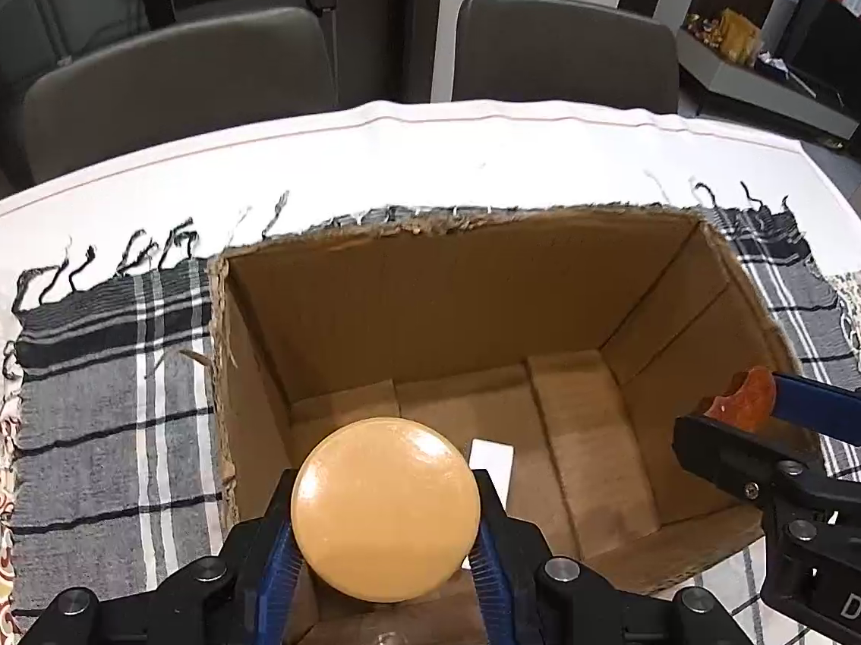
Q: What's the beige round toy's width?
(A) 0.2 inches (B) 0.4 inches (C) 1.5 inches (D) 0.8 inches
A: C
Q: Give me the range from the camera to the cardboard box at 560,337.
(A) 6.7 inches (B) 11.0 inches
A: B
